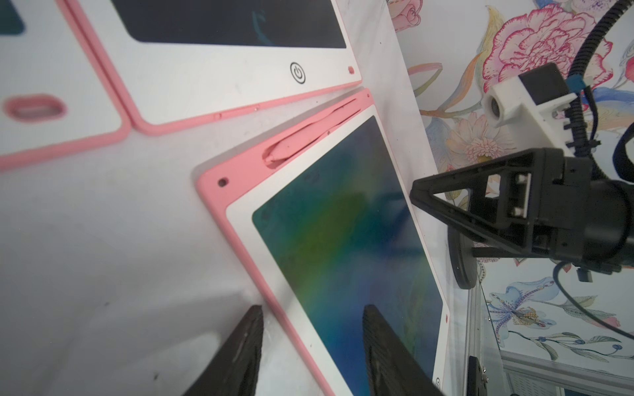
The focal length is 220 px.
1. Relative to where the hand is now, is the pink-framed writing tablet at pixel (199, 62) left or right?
left
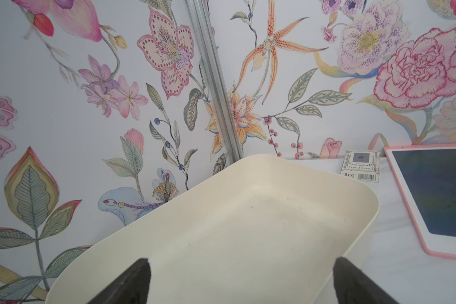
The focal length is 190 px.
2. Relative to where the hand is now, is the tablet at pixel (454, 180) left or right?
right
